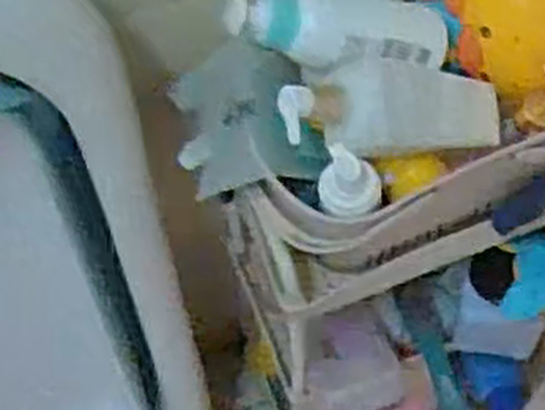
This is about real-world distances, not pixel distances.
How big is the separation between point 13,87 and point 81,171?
10.5cm

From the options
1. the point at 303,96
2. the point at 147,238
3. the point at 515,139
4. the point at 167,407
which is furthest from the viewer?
the point at 167,407

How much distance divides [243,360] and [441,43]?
619mm

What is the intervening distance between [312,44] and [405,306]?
426mm

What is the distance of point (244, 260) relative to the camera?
42.59 inches

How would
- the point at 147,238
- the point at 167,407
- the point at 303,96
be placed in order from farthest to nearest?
the point at 167,407 > the point at 147,238 > the point at 303,96

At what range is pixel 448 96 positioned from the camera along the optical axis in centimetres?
75.7

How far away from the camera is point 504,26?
76.8 centimetres

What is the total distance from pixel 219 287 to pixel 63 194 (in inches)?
15.66

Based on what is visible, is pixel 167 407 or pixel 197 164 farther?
pixel 167 407

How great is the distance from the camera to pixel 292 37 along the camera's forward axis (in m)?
0.73

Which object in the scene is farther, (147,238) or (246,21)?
(147,238)

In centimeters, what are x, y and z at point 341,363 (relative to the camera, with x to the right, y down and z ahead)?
(6.6, 15.3, 96.3)

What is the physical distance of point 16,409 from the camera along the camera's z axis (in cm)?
113.1

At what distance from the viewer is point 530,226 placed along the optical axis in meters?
0.87

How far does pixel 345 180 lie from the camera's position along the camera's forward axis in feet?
2.37

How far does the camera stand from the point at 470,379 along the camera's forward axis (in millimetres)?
1133

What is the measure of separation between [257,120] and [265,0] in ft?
0.34

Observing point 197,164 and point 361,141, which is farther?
point 197,164

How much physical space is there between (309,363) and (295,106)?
0.34m

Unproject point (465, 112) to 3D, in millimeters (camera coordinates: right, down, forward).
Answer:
(149, -72, 769)

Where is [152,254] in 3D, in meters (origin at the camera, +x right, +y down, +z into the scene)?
(-0.107, 0.045, 0.917)

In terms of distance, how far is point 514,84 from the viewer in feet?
2.56
